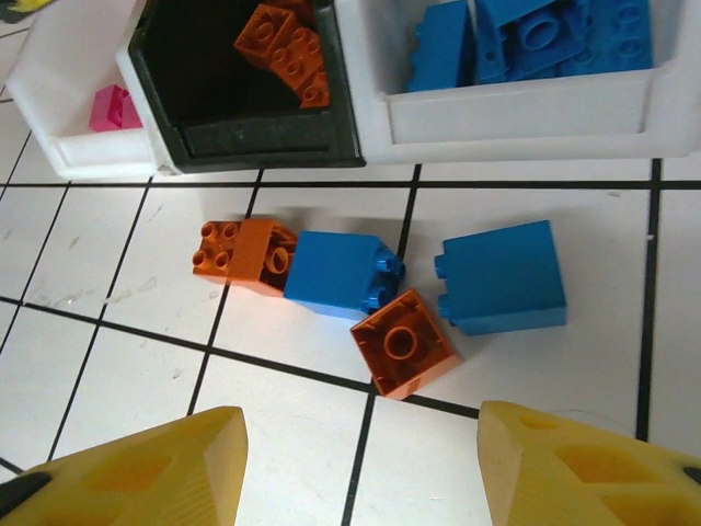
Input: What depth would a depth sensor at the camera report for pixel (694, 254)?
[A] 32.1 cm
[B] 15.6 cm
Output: B
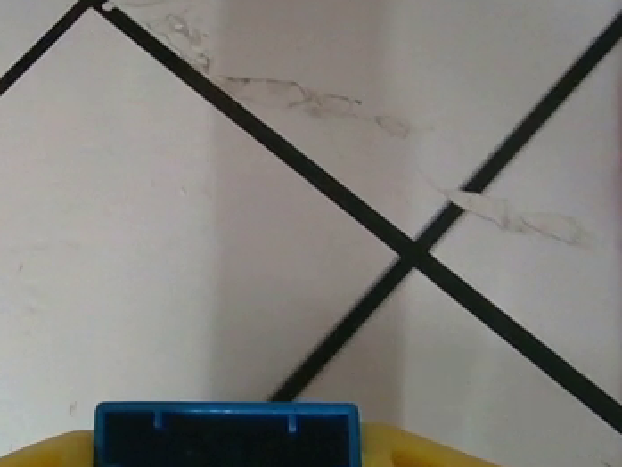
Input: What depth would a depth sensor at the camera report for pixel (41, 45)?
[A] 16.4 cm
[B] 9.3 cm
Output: A
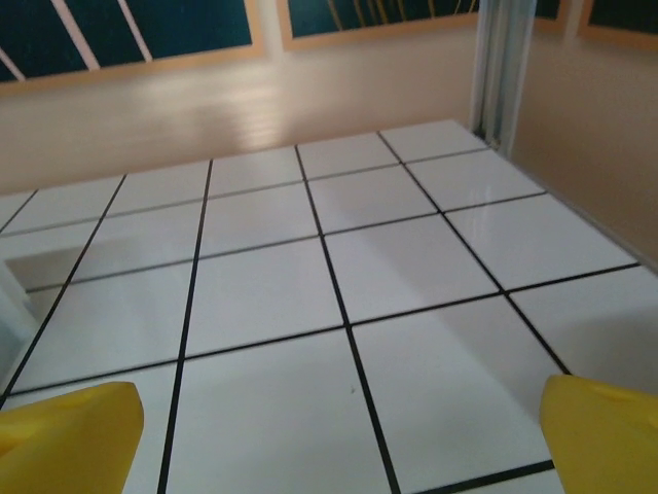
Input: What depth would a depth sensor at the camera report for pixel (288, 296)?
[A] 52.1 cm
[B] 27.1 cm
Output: B
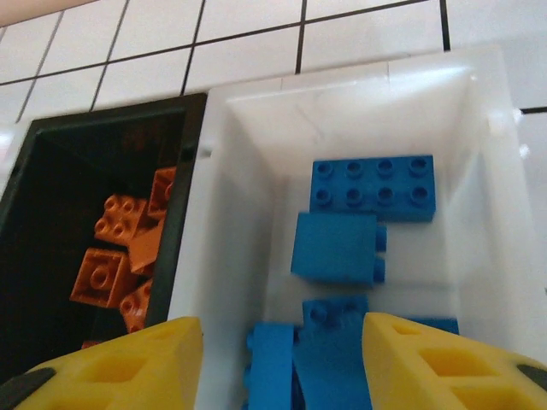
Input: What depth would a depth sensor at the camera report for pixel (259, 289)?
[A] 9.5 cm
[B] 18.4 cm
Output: B
